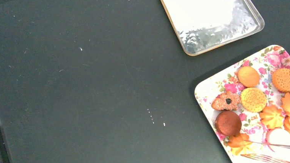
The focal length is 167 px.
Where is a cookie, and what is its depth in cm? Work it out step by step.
Location: (253, 100)
Edges: (240, 99), (266, 99)
Size in the image = 266 - 240 = 26 px
True size ≈ 4.9 cm
Distance from the camera = focal length * true size / size in the image = 167 * 4.9 / 26 = 31.5 cm
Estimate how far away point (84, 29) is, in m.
0.352
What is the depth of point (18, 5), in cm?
36.4
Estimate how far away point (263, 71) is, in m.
0.333
